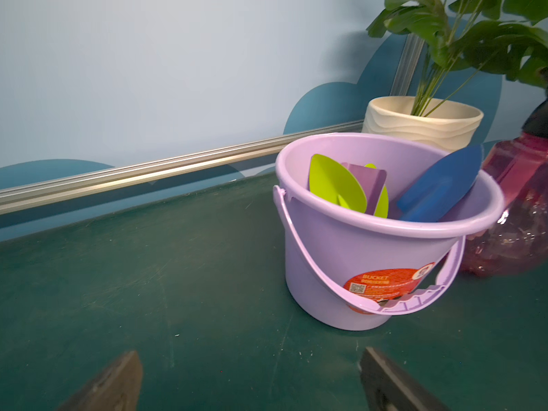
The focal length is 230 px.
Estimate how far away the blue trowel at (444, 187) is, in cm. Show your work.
Actual span ≈ 4.9 cm
Opposite edges: (427, 169), (458, 201)
Span in pixels = √((458 - 427)² + (201 - 169)²) = 45 px
Distance = focal length · actual span / span in pixels = 230 · 4.9 / 45 = 25.0 cm
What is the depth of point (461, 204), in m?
0.229
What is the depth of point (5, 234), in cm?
41.2
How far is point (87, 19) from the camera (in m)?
0.344
